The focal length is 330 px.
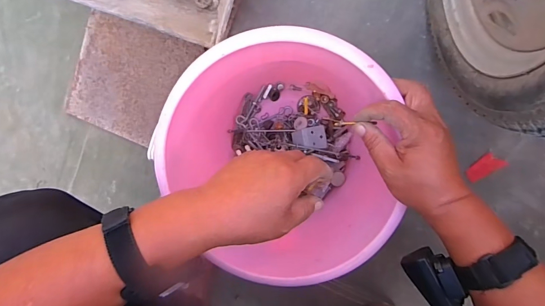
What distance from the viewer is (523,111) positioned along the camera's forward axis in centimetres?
33.5

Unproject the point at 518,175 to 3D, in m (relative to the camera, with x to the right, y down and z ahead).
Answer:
(0.434, 0.039, 0.586)

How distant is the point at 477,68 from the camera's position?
42.1 cm

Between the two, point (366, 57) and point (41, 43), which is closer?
point (366, 57)

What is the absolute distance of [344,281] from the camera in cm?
64.4

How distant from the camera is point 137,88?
2.094 ft

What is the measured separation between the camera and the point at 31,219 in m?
0.310

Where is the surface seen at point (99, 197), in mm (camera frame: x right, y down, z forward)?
(-354, 92, 679)

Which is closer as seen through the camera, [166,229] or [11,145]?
[166,229]

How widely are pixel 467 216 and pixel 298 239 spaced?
0.228 m

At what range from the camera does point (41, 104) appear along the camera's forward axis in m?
0.674

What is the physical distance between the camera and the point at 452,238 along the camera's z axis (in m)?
0.314

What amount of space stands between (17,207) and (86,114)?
1.258 ft

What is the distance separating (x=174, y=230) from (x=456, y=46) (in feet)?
1.488

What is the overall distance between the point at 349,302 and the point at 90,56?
681 millimetres

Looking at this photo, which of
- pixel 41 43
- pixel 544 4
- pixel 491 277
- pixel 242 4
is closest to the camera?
pixel 491 277

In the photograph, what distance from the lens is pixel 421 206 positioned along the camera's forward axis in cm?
32.7

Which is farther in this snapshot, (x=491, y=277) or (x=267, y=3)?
(x=267, y=3)

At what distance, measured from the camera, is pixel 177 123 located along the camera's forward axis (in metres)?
0.387

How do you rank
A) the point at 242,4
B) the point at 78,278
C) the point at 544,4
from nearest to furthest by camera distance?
the point at 78,278
the point at 544,4
the point at 242,4

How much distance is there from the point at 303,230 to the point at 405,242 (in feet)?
0.758

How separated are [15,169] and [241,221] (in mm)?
675

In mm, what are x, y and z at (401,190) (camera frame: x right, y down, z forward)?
(129, 37, 332)
